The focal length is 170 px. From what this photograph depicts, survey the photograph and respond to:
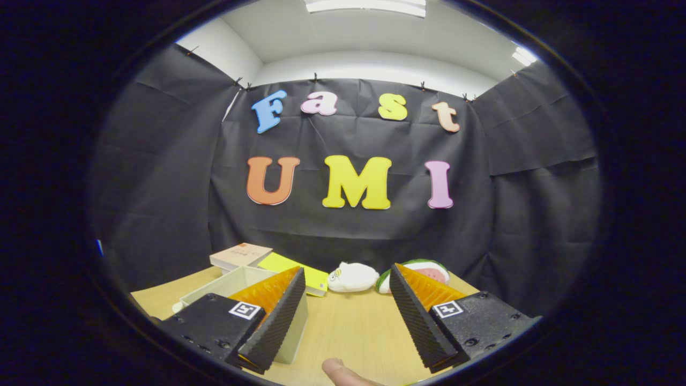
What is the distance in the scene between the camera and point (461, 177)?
84.3 cm

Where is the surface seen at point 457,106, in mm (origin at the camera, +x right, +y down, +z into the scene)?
(770, -730, 854)

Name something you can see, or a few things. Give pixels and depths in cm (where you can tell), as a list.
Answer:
- storage box (244,284)
- white plush toy (352,277): 53.8 cm
- watermelon-slice plush (429,271): 52.2 cm
- wooden bench (353,327)
- tan book (241,255): 50.1 cm

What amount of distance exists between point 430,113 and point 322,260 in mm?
1143

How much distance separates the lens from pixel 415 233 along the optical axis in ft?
2.73

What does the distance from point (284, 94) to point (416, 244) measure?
4.204 feet

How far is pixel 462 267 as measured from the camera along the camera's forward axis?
0.82 meters

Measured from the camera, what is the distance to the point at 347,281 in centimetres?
52.5

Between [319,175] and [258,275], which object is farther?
[319,175]

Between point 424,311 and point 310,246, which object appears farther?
point 310,246

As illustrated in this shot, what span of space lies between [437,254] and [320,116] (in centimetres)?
109.0

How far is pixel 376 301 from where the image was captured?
0.47 meters

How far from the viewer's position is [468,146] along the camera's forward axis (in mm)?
835

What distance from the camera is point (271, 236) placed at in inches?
31.03

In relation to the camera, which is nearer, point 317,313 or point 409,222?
point 317,313

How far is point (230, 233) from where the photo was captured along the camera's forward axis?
0.76 m

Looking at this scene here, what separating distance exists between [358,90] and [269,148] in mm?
654

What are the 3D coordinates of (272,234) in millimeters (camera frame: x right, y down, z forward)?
(-378, 208, 789)
